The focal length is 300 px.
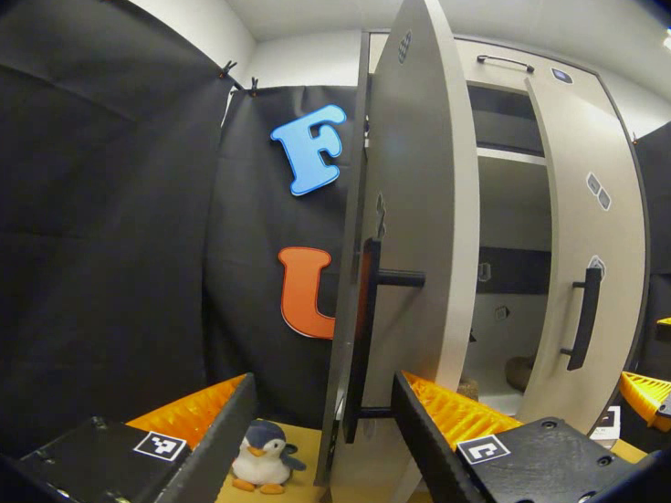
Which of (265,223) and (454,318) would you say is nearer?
(454,318)

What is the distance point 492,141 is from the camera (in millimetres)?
583

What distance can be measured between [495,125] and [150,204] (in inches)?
32.87

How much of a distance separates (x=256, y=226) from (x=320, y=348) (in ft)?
1.50

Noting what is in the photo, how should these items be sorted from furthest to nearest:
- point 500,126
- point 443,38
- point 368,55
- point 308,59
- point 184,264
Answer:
point 308,59 → point 184,264 → point 500,126 → point 368,55 → point 443,38

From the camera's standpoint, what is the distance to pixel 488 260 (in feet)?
2.01

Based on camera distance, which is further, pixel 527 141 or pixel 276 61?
pixel 276 61

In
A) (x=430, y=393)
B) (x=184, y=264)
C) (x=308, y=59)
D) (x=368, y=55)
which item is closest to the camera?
(x=430, y=393)

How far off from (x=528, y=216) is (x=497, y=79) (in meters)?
0.39

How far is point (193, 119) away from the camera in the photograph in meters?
0.69

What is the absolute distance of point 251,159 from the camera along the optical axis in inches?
34.33

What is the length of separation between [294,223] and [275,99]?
531mm

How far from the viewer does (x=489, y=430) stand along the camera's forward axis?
72mm

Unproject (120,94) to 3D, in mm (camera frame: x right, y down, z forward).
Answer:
(-501, -412, 439)

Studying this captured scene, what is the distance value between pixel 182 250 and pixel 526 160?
0.82m

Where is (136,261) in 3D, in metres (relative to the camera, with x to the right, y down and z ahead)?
(-0.478, 0.028, 0.584)

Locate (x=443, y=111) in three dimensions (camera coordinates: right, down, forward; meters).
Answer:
(0.061, -0.090, 0.140)

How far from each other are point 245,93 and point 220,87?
14.9 cm

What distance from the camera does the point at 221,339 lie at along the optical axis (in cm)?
84.9

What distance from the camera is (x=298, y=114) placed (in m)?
0.88

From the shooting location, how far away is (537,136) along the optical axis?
510 millimetres

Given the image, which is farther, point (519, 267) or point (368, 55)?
point (519, 267)

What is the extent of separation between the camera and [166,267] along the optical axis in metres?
0.67
